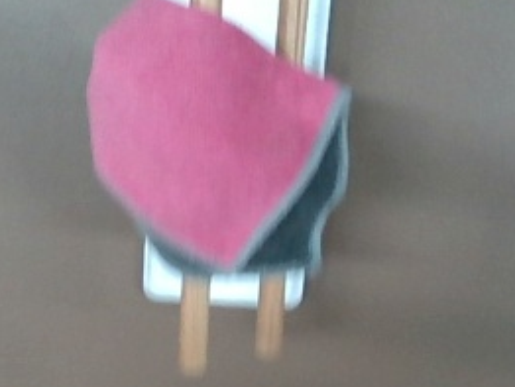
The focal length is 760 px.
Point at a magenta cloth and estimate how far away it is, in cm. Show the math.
Position in the image: (209, 128)
Endpoints: (91, 72), (302, 190)
Span in pixels = √((302 − 91)² + (190 − 72)²) = 242 px
Actual span ≈ 10.9 cm
Depth = focal length × actual span ÷ span in pixels = 760 × 10.9 ÷ 242 = 34.2 cm
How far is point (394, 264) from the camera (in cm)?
50.6
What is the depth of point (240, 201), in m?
0.352
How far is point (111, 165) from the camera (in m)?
0.357
